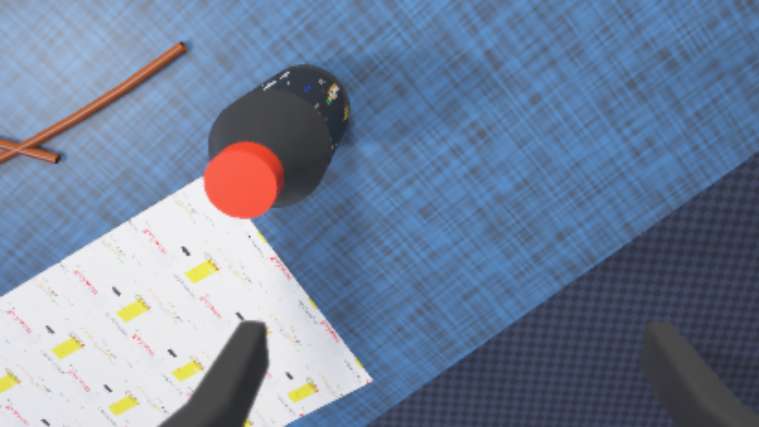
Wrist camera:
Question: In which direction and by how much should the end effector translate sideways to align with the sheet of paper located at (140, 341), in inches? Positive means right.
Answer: -8.9

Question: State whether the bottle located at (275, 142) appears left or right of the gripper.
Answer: left

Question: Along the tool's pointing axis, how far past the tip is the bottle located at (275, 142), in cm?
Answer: 11.7

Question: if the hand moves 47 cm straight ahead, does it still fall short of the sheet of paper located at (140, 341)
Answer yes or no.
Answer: no

